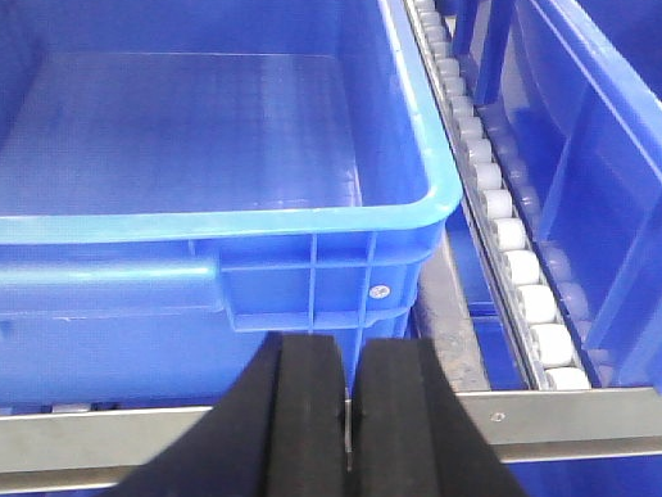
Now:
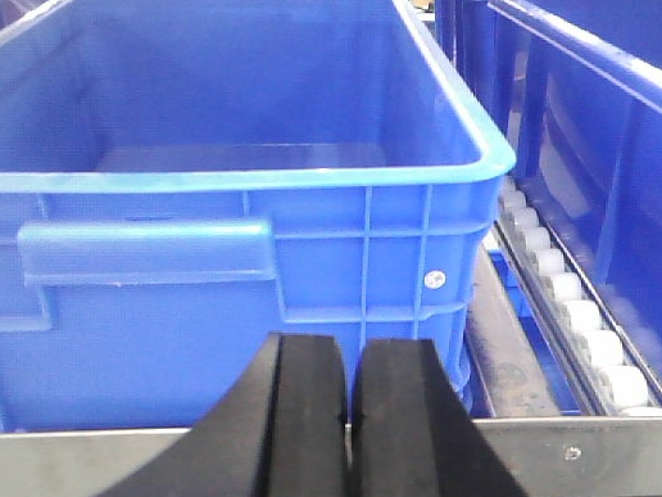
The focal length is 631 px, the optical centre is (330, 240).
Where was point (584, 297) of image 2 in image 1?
[526, 246]
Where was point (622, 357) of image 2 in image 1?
[554, 313]
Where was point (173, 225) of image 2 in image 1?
[119, 267]
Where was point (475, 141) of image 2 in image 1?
[424, 167]
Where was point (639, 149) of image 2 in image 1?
[591, 130]
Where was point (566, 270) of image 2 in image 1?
[513, 215]
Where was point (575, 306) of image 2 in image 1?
[517, 257]
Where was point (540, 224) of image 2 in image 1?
[494, 158]
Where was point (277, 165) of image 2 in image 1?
[229, 81]
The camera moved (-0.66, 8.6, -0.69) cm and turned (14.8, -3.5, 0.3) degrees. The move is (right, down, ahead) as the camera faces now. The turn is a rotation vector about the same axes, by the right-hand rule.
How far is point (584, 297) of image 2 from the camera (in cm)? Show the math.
Same point in image 1: (526, 246)
Lens distortion: small
Without the rotation = (526, 246) rotated by (-14.8, 3.5, -0.3) degrees = (578, 414)
Shift in y = 414 - 297 = 117 px
Pixels from centre = 414 - 240 = 174 px
Depth = (focal length * move down - pixels from centre * move ahead) / shift = (631 * 8.6 - 174 * (-0.69)) / 117 = (5426.6 - (-120.06)) / 117 = 5546.66 / 117 = 47.4 cm
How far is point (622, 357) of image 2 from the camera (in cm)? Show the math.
Same point in image 1: (554, 313)
Lens distortion: small
Without the rotation = (554, 313) rotated by (-14.8, 3.5, -0.3) degrees = (616, 490)
Shift in y = 490 - 357 = 133 px
Pixels from centre = 490 - 240 = 250 px
Depth = (focal length * move down - pixels from centre * move ahead) / shift = (631 * 8.6 - 250 * (-0.69)) / 133 = (5426.6 - (-172.5)) / 133 = 5599.1 / 133 = 42.1 cm
